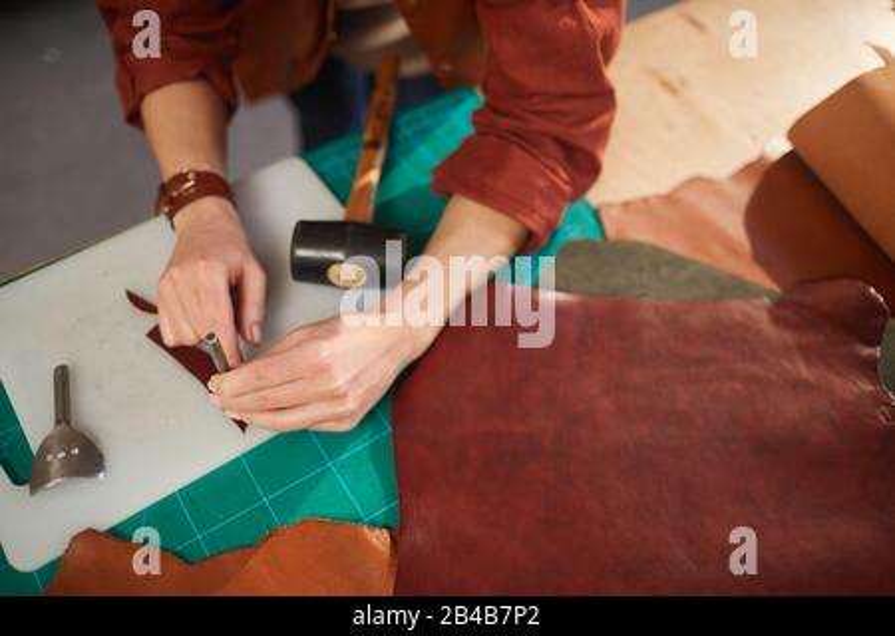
Going straight from the wristwatch at <189, 191> to the metal funnel-shaped tool at <64, 446> covers 23.0 cm.
In this image, the depth of the metal funnel-shaped tool at <64, 446> is roughly 75.8 cm.
Point <663, 40> lies at roughly 98.2 cm from the camera.
A string stretched from point <663, 40> to the dark red leather piece at <181, 352> would measure 53.2 cm.
As the crow flies, point <144, 289> to point <683, 281> is 43.8 cm.
The distance between the lens and the wristwatch is 85.5 cm.
The estimated depth of the dark red leather piece at <181, 352> from the camera is 80.7 cm.
